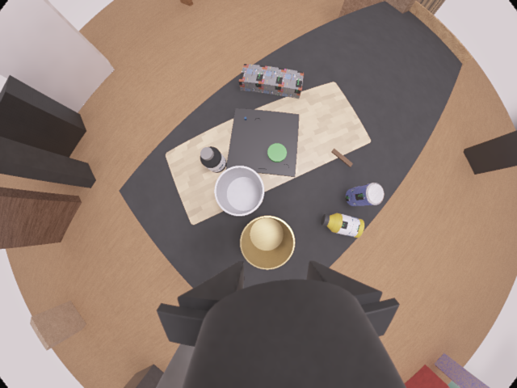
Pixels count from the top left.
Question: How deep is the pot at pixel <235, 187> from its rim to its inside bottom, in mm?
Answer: 97

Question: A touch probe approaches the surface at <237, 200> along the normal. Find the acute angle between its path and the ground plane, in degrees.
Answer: 90

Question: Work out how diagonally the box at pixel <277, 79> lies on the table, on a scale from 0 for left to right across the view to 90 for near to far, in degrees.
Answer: 10

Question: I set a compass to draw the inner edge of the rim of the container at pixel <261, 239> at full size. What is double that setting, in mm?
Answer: 108

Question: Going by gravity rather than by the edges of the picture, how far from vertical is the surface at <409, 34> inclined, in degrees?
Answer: 90

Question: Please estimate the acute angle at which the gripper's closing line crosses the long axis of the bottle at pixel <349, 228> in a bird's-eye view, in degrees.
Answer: 14

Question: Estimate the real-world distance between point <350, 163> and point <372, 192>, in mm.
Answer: 158

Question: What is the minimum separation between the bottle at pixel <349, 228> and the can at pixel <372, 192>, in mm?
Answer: 33

